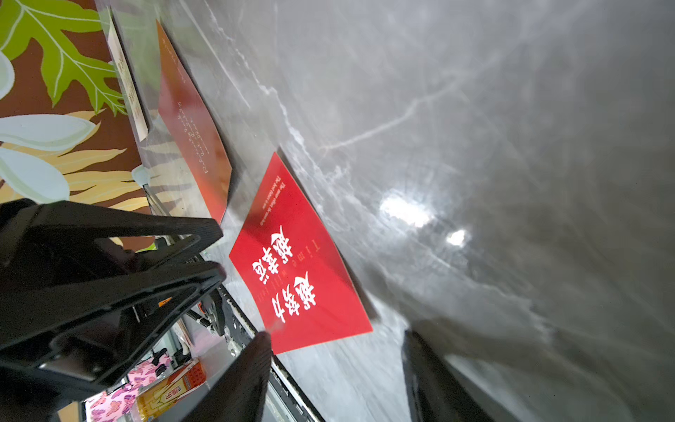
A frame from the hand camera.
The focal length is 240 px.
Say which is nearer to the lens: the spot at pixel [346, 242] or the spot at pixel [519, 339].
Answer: the spot at pixel [519, 339]
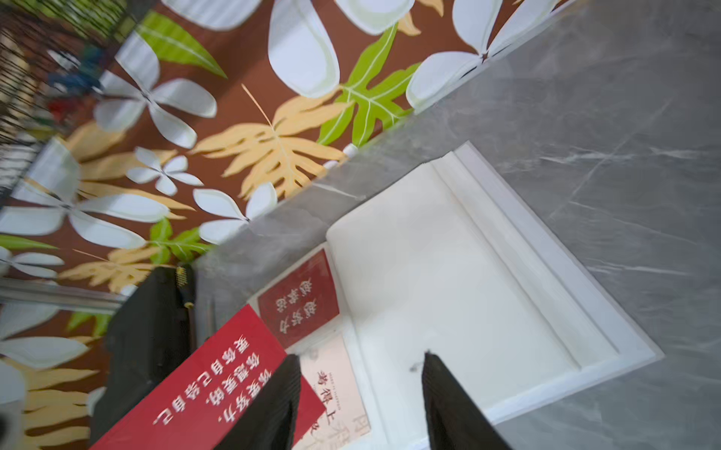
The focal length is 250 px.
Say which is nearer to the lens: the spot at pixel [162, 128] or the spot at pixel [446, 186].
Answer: the spot at pixel [446, 186]
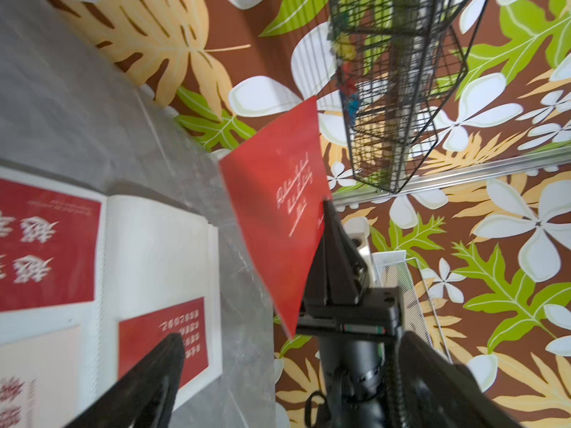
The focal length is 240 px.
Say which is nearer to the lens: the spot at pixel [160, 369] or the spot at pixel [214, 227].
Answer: the spot at pixel [160, 369]
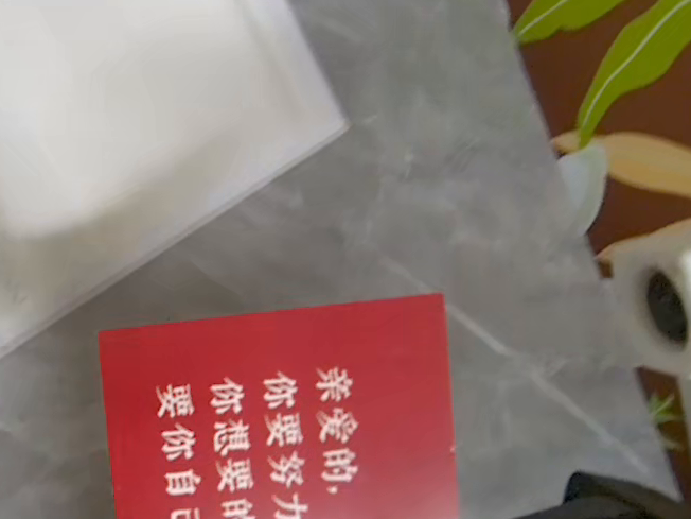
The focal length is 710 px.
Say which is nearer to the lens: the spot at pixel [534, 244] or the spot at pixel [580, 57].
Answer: the spot at pixel [534, 244]
